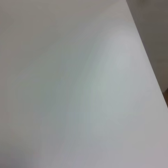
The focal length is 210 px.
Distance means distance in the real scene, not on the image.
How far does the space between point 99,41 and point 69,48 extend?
0.065 meters

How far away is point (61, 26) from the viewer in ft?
1.487

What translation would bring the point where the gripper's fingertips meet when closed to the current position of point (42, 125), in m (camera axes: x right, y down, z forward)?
(-0.060, 0.030, 0.189)

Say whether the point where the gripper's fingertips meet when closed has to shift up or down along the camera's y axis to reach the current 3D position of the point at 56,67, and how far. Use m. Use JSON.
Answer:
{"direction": "up", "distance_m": 0.060}

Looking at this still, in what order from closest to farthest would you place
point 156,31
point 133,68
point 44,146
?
point 44,146
point 133,68
point 156,31

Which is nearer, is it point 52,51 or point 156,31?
point 52,51

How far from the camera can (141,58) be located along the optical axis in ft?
1.378

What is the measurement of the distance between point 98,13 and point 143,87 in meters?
0.220

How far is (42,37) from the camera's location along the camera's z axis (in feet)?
1.392

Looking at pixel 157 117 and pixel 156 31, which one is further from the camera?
pixel 156 31

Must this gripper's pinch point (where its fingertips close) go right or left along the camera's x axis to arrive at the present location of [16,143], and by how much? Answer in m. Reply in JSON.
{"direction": "left", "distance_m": 0.091}

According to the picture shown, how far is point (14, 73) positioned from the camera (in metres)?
0.360

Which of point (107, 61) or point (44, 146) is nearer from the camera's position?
point (44, 146)

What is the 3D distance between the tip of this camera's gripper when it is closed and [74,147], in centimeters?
18.5

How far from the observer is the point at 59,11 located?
0.484 metres

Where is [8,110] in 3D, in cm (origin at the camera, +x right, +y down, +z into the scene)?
(-11.3, 4.0, 31.7)

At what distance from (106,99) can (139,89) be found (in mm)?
65

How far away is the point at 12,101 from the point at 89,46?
0.184m

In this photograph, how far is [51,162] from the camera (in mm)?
279

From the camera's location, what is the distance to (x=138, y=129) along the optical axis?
324 mm

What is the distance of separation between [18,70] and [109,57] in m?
0.170

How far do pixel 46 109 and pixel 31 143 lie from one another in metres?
0.058

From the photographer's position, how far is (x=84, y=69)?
38.6 centimetres

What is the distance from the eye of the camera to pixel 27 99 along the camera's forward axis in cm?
33.2

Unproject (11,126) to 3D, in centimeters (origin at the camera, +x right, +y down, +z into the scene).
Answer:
(-10.3, 6.0, 30.3)

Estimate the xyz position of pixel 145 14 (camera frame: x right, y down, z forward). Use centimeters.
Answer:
(20.6, -23.2, 72.4)

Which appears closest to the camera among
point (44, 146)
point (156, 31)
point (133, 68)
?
point (44, 146)
